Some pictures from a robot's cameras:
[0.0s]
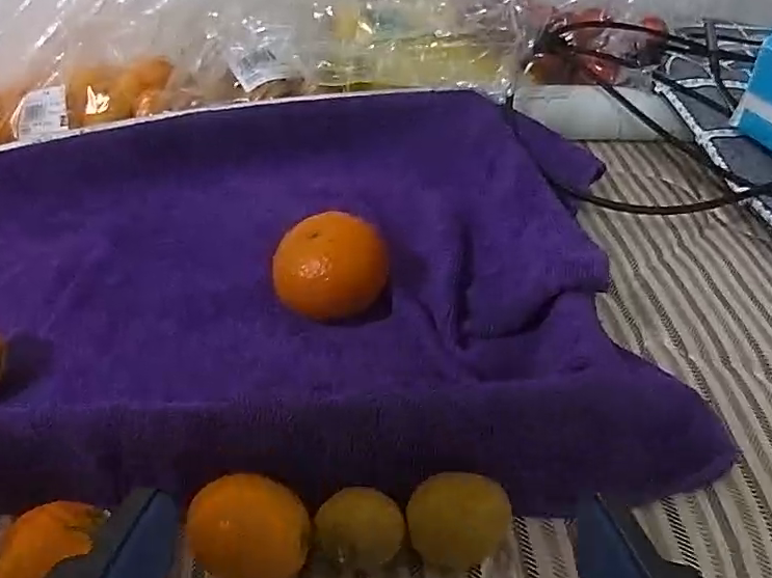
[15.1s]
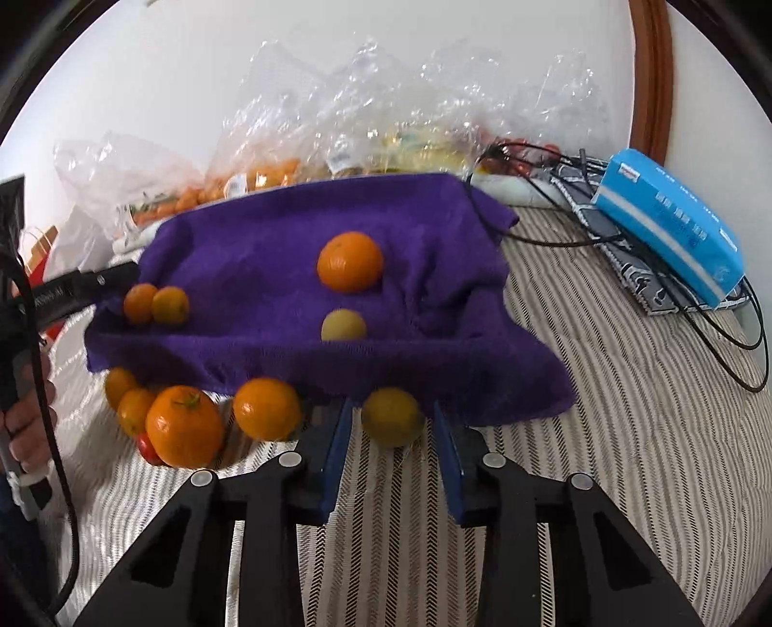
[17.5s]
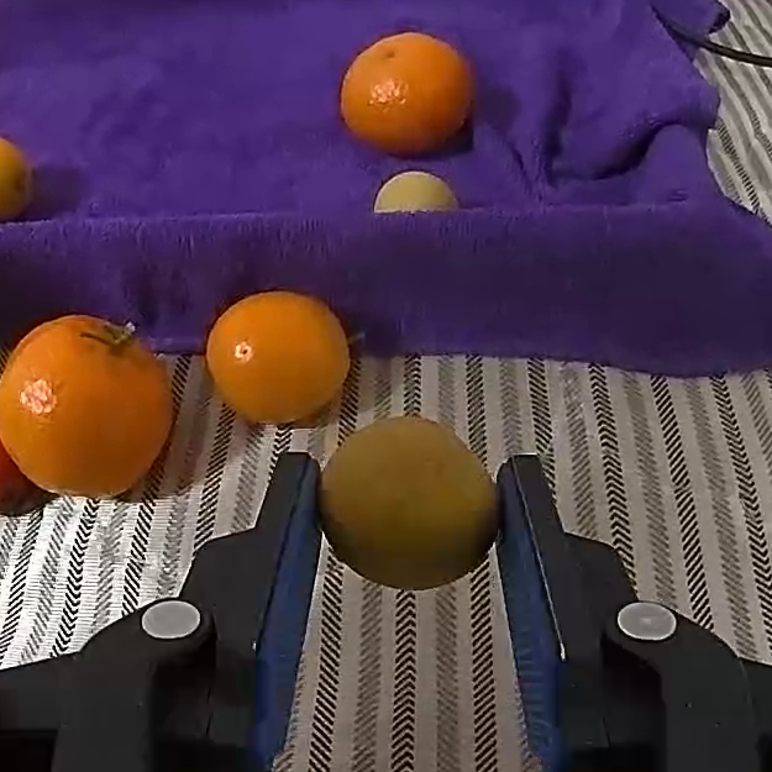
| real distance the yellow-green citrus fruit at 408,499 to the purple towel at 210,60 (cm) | 25.8 |
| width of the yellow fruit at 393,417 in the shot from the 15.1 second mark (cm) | 2.7 |
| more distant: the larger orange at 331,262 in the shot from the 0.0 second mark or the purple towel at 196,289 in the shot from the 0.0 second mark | purple towel |
